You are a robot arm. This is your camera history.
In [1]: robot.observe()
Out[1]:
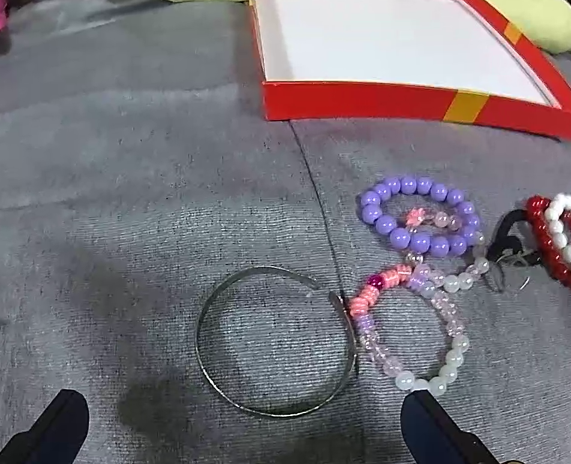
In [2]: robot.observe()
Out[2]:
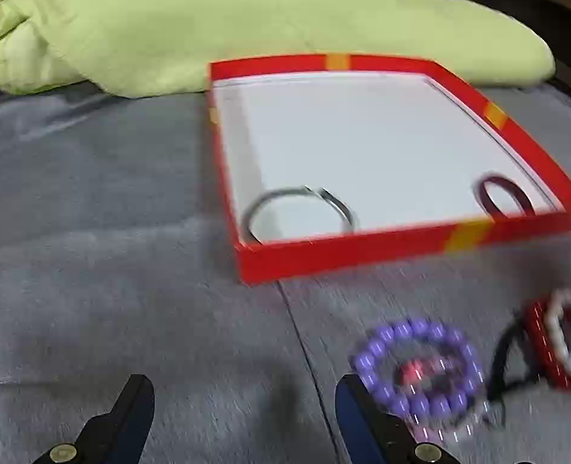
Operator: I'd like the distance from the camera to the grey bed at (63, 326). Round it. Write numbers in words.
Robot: seventeen centimetres
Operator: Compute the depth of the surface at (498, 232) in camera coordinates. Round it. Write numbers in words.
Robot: twenty centimetres
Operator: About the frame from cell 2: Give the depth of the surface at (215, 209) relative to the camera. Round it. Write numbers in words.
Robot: twenty-four centimetres
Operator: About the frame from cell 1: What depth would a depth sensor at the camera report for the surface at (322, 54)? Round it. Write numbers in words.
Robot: twenty-seven centimetres
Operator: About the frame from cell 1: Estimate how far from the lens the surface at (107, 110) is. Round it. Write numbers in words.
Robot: twenty-three centimetres
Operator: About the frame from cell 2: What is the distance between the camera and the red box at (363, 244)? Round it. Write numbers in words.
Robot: nineteen centimetres
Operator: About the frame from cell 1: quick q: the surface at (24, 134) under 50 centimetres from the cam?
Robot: yes
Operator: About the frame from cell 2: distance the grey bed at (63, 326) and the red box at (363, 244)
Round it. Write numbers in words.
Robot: seventeen centimetres
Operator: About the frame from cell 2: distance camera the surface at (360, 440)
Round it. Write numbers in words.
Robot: eight centimetres
